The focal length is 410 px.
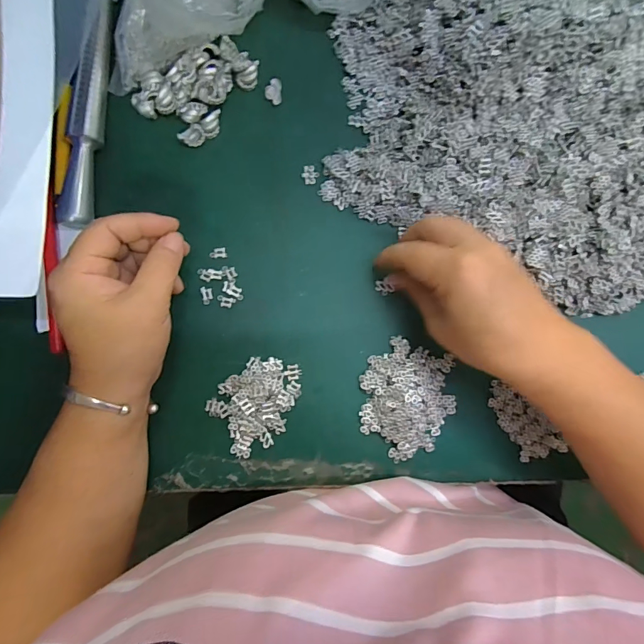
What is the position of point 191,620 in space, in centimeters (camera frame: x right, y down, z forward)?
(-5.0, 11.4, 15.7)

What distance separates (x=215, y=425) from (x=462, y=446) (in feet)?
0.599

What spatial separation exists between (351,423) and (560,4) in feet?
1.083

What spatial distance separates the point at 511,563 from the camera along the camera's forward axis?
193 millimetres

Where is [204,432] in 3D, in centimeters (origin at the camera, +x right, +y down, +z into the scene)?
(-8.4, 7.9, 29.1)

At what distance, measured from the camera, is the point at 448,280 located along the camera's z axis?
0.235m

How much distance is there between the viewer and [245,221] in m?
0.303

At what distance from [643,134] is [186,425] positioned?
0.391 metres

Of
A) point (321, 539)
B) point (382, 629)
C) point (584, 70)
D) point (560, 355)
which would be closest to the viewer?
point (382, 629)

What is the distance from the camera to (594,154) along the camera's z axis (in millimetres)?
302

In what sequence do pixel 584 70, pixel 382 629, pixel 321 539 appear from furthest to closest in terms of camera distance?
1. pixel 584 70
2. pixel 321 539
3. pixel 382 629

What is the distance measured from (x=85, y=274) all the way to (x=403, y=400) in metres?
0.217

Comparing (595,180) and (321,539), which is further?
(595,180)

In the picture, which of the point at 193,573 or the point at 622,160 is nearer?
the point at 193,573

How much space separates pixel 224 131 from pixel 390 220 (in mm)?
141

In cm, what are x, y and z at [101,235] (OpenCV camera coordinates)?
(-12.6, -5.0, 23.0)

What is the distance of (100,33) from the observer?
27.9cm

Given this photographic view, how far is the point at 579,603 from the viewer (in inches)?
6.81

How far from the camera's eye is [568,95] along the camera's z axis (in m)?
0.294

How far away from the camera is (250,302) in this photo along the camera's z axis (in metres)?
0.299

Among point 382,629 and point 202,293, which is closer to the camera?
point 382,629

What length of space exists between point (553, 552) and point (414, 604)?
0.236 ft

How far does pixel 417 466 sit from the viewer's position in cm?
30.3
